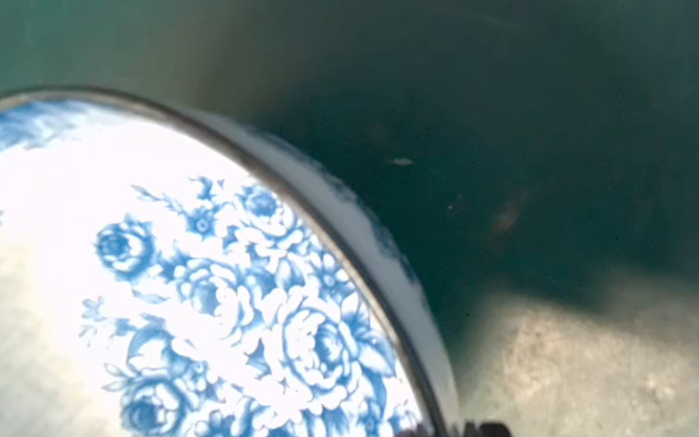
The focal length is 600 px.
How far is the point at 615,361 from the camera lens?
12.8 centimetres

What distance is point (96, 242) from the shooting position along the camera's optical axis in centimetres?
13.7

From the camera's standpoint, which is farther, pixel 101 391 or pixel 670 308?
pixel 101 391

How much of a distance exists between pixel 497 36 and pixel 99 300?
0.334 feet

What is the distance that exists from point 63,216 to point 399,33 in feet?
0.26

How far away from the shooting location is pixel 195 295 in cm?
13.7

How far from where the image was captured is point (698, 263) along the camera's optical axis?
11.7 cm

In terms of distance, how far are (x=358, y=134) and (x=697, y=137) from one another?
0.07 meters

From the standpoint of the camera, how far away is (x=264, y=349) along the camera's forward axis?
0.13 meters

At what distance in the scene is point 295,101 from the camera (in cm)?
14.2

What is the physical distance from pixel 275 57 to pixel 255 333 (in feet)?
0.19

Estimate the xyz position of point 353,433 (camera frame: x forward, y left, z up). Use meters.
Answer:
(0.124, -0.002, -0.038)

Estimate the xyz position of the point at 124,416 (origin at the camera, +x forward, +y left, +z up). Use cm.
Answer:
(14.7, 4.8, -4.0)

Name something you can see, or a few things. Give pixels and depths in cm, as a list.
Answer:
- blue floral bowl (147, 366): 14.5 cm

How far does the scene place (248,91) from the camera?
14.6 cm

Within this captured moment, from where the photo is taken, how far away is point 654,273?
12.0 centimetres

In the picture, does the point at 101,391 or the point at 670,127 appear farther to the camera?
the point at 101,391
